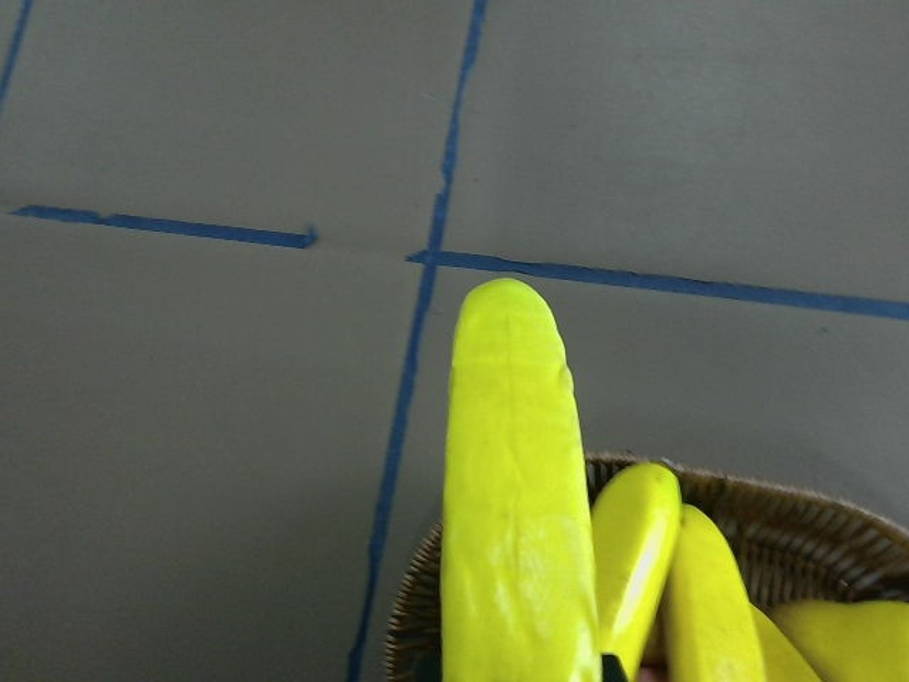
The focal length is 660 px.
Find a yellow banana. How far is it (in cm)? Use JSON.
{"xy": [519, 603], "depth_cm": 11.4}
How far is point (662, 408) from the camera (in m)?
0.39
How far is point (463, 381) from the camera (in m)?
0.15
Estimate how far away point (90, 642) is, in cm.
44.2
